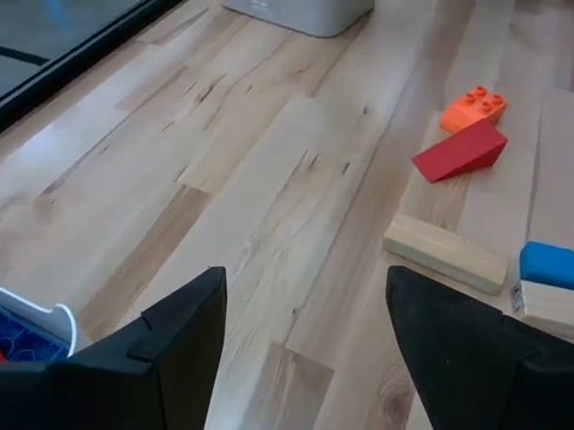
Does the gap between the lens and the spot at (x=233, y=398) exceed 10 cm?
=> Yes.
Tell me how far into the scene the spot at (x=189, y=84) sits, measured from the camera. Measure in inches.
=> Approximately 15.6 in.
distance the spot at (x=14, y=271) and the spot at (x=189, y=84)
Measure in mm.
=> Approximately 239 mm.
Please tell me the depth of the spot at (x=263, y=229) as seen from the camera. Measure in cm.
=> Approximately 28.1 cm.
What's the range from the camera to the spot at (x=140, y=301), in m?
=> Approximately 0.245 m.
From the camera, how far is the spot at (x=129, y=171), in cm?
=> Approximately 31.8 cm.
